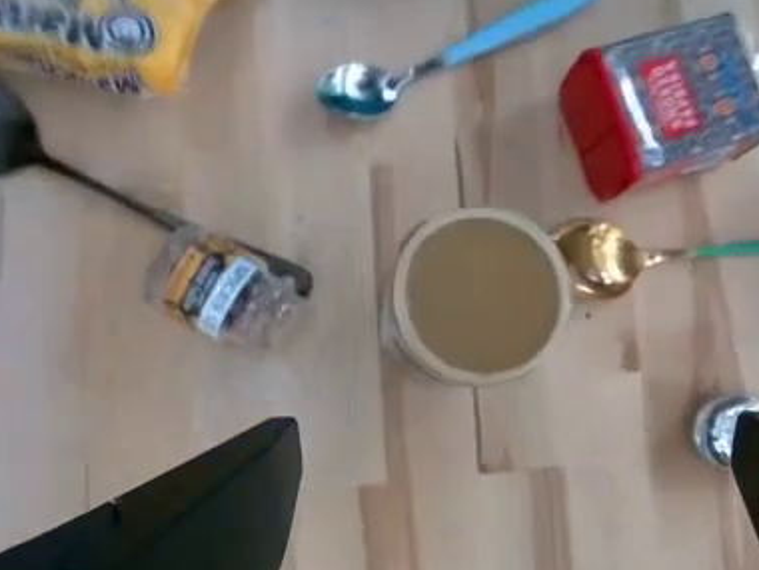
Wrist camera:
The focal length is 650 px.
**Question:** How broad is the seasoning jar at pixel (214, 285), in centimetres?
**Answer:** 5.6 centimetres.

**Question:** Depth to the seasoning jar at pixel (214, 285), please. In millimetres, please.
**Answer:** 265 millimetres.

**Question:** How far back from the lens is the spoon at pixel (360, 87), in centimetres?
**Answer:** 30.8 centimetres.

